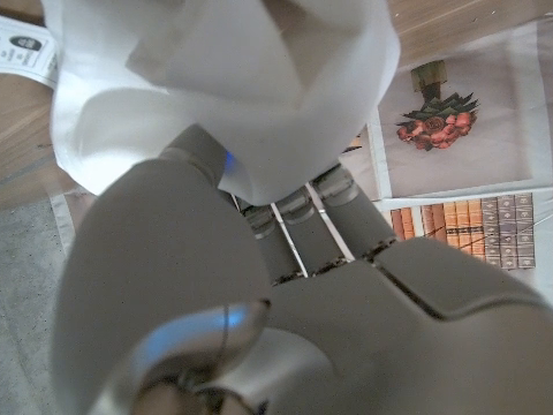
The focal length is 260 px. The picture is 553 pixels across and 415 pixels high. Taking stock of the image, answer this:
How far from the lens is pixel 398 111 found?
1.369 feet

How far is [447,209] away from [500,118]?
12.8 centimetres

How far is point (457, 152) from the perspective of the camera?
405mm

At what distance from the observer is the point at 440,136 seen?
0.41m

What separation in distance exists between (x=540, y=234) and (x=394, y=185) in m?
0.20

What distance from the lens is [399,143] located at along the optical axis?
0.43m

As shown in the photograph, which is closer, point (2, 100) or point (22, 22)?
point (22, 22)

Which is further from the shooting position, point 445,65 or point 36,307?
point 36,307

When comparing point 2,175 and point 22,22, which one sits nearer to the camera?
point 22,22

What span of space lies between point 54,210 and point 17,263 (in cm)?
16.3

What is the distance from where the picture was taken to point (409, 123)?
1.365 feet

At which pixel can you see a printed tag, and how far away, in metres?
(2, 45), 0.101 metres

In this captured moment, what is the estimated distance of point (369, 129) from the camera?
433 millimetres

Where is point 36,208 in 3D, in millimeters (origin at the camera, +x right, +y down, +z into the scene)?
(-736, 1, 720)

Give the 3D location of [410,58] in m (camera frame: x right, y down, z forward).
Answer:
(0.174, -0.180, 0.360)

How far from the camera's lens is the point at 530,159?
0.38 meters

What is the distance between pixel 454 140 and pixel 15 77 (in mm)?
485

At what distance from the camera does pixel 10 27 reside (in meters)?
0.10
